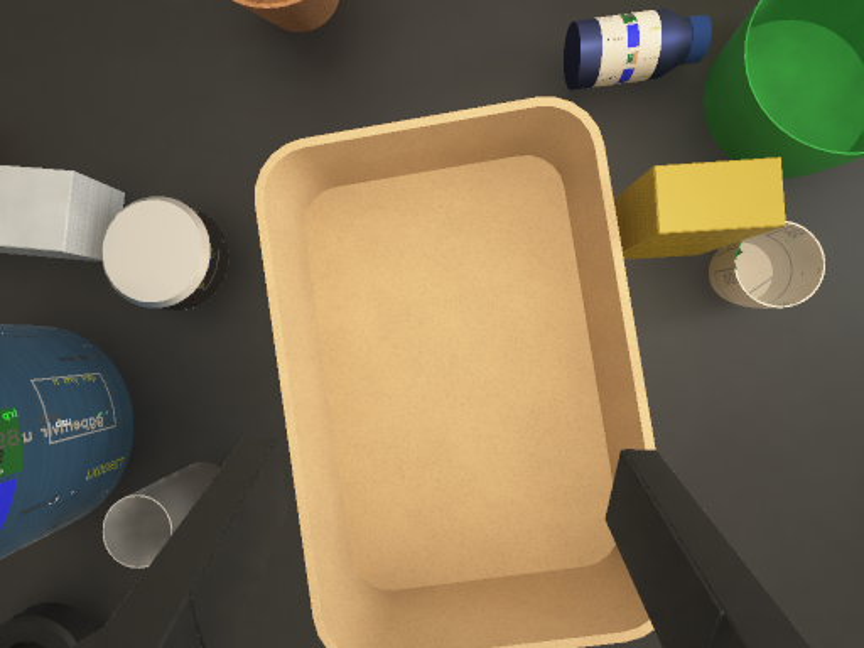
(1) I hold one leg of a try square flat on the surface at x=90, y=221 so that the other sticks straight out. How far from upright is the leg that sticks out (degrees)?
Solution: 90
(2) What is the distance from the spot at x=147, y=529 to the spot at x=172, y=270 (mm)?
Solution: 188
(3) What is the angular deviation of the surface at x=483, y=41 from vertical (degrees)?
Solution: 90
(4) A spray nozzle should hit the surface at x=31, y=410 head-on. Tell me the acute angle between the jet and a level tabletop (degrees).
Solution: 0
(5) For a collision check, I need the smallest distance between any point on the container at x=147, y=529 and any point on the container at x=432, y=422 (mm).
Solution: 85
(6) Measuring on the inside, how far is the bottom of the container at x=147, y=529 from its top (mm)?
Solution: 72
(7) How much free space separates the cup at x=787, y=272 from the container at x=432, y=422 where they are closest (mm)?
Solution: 87
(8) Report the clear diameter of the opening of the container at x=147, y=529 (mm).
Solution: 45
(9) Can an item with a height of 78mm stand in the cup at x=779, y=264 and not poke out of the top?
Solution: no
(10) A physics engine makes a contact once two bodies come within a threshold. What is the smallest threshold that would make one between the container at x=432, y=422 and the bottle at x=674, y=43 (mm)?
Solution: 46
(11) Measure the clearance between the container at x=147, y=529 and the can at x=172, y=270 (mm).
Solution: 124
